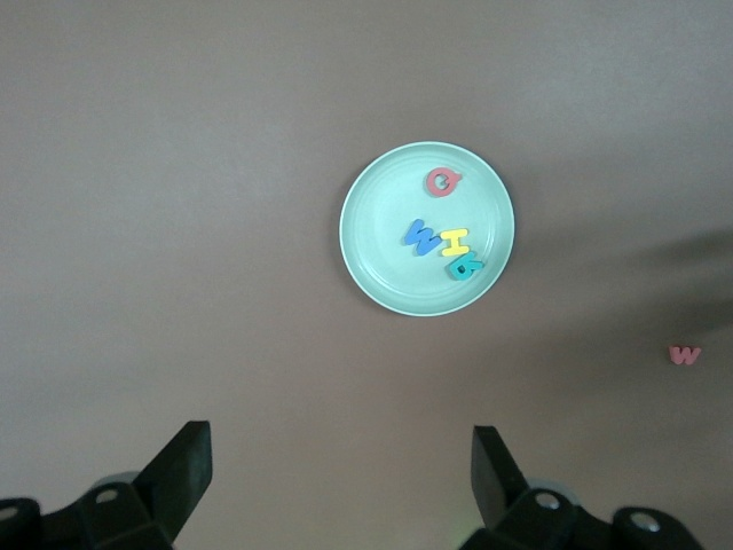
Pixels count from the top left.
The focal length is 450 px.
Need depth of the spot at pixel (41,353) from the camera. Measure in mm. 564 mm.
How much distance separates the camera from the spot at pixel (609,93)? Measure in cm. 49.7 cm.
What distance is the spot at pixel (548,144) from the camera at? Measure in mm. 509 mm.
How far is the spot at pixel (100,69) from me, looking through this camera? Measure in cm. 48.7 cm.
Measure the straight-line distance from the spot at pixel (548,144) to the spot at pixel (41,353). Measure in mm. 676 mm.
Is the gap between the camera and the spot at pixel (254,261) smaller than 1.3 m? Yes.
